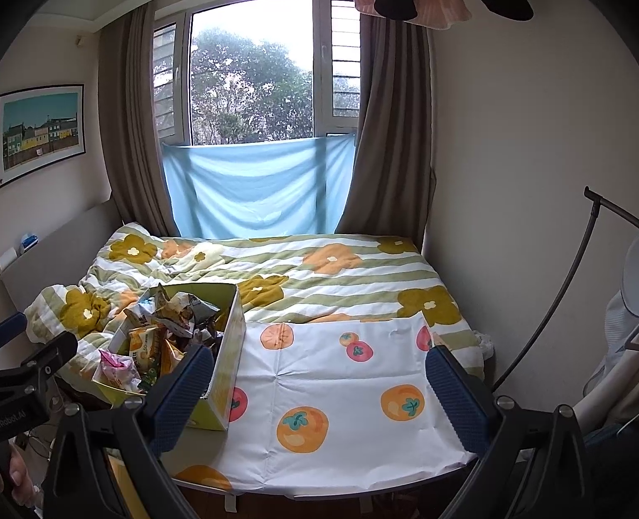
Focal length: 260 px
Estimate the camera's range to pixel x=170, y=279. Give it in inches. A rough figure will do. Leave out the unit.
45
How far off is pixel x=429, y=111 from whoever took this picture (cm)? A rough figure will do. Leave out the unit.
124
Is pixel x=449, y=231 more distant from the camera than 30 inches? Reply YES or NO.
YES
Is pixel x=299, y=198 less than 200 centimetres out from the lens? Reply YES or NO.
YES
